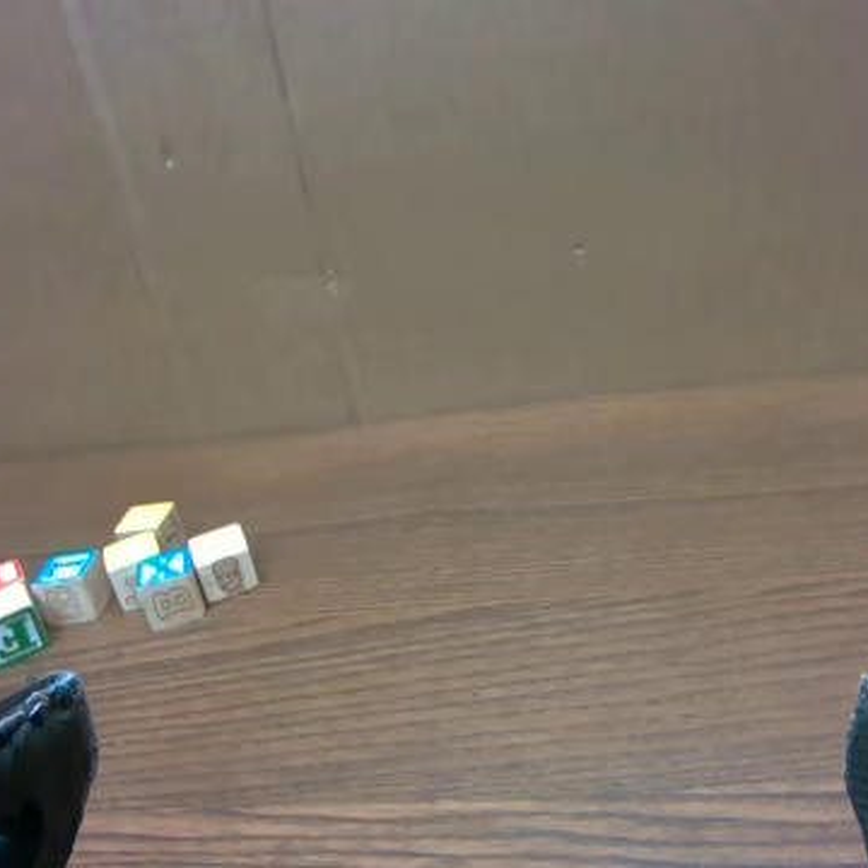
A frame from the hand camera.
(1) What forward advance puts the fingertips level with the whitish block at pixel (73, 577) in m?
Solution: The along-axis distance from the fingertips to the whitish block at pixel (73, 577) works out to 0.293 m.
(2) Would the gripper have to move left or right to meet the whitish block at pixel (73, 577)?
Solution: The whitish block at pixel (73, 577) is positioned to the gripper's left.
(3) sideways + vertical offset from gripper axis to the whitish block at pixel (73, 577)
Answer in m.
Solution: Aligning the claw with the whitish block at pixel (73, 577) in the end effector's frame takes 0.224 m to the left and 0.187 m down.
